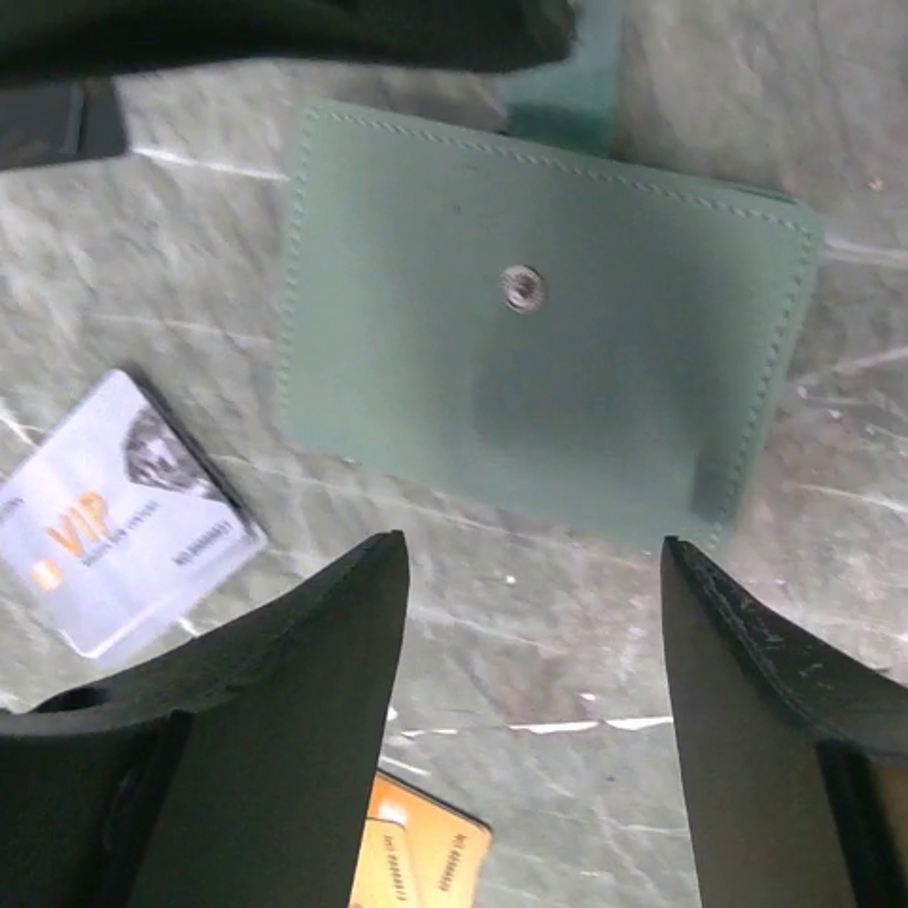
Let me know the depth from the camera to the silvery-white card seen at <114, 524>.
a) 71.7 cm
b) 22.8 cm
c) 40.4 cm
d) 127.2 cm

b

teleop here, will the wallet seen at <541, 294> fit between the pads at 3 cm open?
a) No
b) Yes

a

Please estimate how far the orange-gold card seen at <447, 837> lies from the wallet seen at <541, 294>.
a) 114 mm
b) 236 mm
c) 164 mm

c

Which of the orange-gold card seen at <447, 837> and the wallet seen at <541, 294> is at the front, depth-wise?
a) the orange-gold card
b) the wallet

b

